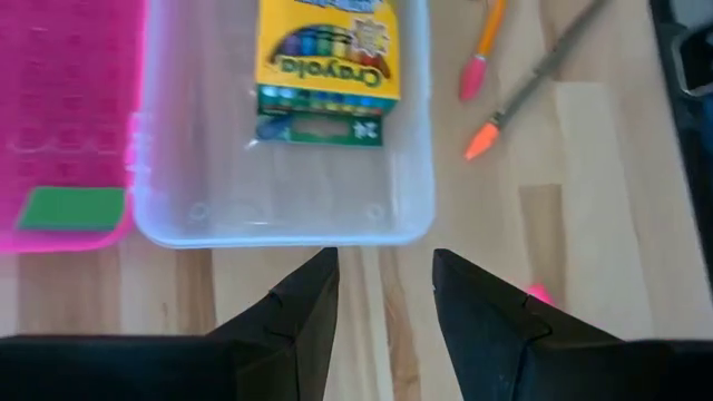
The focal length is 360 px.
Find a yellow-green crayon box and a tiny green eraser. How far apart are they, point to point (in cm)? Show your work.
Yellow-green crayon box: at (325, 67), depth ≈ 17.7 cm
Tiny green eraser: at (74, 208), depth ≈ 16.5 cm
Difference across the image ≈ 13.4 cm
Depth difference = 17.7 - 16.5 = 1.2 cm
Straight-line distance = sqrt(difference across the image^2 + depth difference^2) = sqrt(13.4^2 + 1.2^2) = 13.5 cm
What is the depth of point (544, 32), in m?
0.244
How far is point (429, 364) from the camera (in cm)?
19.9
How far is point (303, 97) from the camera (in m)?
0.181
